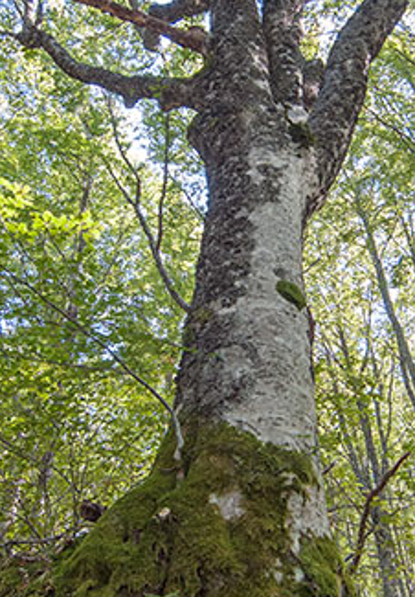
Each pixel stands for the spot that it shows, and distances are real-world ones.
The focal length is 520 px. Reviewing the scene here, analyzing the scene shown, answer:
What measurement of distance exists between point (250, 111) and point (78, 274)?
175cm

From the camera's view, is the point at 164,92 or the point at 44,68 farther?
the point at 44,68

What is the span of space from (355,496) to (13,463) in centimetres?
334

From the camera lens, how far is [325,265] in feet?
36.0

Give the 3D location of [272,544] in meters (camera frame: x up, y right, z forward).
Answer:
(-0.99, 0.27, 2.10)

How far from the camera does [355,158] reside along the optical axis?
11.6 m

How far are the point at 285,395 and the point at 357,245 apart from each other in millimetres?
10341

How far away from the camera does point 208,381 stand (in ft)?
8.87

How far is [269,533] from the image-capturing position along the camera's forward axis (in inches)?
83.7

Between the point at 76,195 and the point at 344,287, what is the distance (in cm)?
606

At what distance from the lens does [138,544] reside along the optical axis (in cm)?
219

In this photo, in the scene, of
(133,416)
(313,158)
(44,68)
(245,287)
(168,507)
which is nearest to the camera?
(168,507)

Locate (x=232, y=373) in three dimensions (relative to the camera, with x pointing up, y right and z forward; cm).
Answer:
(-38, 13, 266)

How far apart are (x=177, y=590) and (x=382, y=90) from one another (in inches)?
352

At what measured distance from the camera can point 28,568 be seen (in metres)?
2.39

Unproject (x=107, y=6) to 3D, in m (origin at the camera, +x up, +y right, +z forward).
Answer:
(2.50, -0.85, 4.38)

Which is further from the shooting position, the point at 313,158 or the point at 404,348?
the point at 404,348

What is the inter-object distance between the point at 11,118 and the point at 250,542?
9645 millimetres

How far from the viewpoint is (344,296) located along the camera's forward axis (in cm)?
1120

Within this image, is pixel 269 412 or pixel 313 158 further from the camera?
pixel 313 158

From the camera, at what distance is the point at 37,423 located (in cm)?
354

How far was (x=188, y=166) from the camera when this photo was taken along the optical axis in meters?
9.82

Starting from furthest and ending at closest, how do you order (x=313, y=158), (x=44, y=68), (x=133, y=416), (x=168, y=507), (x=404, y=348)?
(x=404, y=348)
(x=44, y=68)
(x=133, y=416)
(x=313, y=158)
(x=168, y=507)
